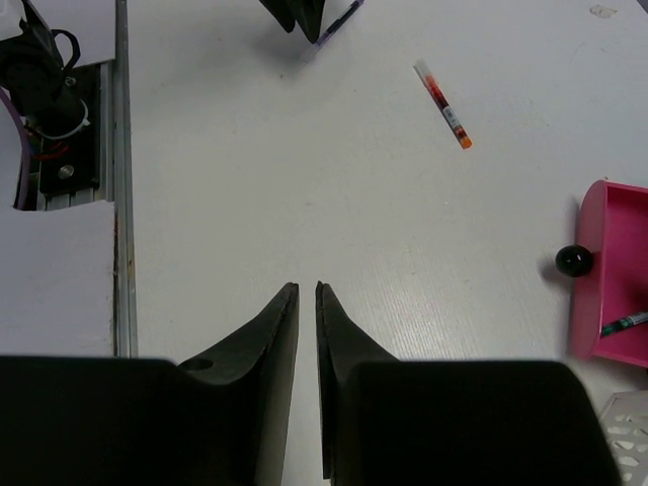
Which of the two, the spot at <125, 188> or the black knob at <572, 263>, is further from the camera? The spot at <125, 188>.
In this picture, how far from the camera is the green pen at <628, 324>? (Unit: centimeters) 35.3cm.
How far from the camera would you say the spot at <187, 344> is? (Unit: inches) 15.8in.
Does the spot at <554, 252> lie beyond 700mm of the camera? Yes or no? No.
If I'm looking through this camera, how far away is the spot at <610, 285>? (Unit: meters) 0.378m.
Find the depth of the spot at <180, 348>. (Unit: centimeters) 40.0cm.
